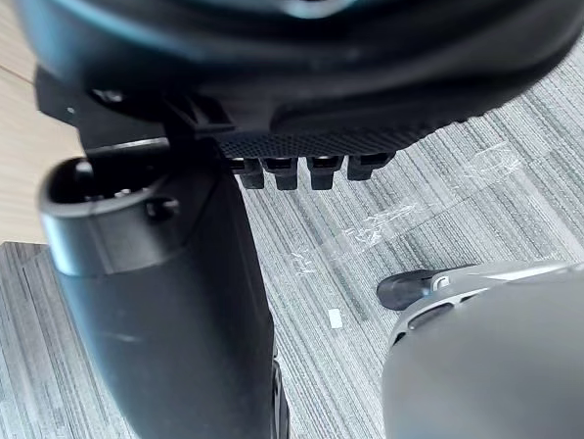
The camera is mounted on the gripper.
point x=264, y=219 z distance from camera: 686 millimeters
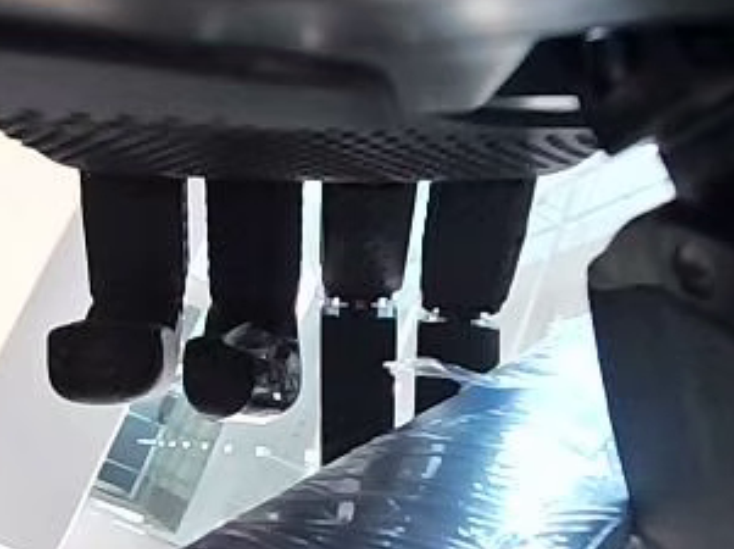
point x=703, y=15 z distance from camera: 51 millimeters
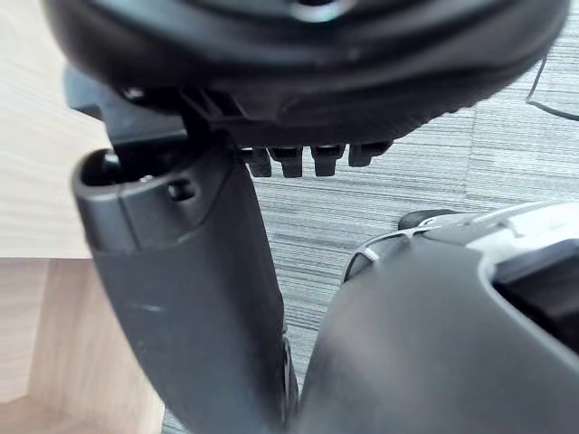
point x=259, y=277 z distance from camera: 69 millimeters
